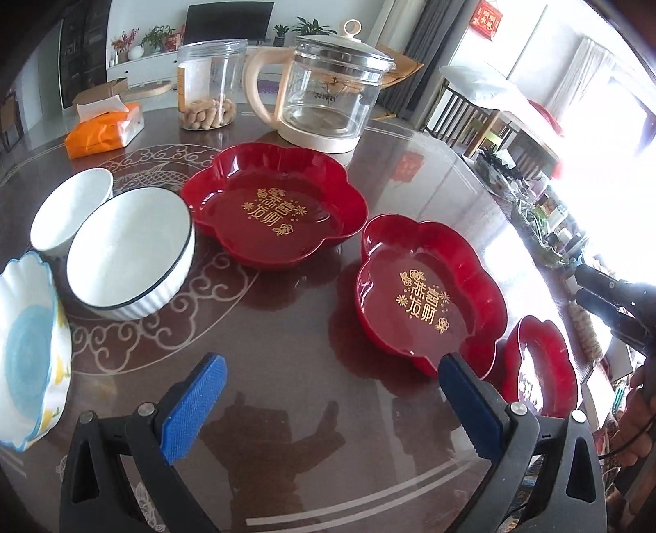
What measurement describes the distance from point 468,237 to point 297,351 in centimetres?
30.6

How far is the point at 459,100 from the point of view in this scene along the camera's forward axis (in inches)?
57.44

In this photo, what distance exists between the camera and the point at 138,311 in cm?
12.6

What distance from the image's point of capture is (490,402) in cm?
6.6

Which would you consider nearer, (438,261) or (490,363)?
(490,363)

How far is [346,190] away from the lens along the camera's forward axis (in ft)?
0.85

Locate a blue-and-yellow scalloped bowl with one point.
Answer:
(29, 349)

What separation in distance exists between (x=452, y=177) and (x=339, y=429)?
0.50 metres

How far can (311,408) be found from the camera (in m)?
0.17

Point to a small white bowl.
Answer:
(70, 215)

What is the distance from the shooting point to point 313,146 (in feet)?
1.12

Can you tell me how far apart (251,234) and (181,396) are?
18.2cm

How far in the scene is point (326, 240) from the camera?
20.3cm

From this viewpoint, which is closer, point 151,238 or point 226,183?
point 151,238

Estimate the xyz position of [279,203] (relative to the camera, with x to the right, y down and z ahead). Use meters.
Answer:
(-0.056, -0.085, 0.260)

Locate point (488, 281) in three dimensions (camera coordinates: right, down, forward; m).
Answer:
(0.174, 0.000, 0.243)

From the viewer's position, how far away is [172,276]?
5.37 inches

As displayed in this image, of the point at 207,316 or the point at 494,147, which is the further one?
the point at 494,147

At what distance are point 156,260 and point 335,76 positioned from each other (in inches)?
12.33
